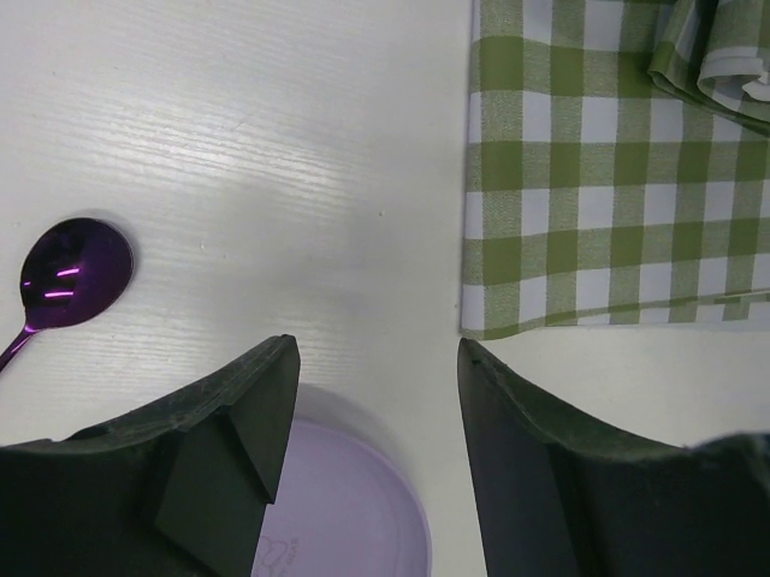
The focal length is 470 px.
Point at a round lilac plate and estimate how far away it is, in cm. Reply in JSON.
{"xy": [345, 517], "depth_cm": 27.6}
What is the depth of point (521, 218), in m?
0.267
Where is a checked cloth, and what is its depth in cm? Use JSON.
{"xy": [619, 197], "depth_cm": 28.1}
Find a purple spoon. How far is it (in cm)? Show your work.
Position in the image: (78, 267)
Endpoints: (32, 249), (74, 324)
Span in the image = √((74 − 32)² + (324 − 249)²) = 86 px
Actual span ≈ 3.5 cm
Depth = focal length × actual span ÷ span in the image = 470 × 3.5 ÷ 86 = 19.1 cm
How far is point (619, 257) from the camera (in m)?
0.289
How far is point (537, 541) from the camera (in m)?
0.069
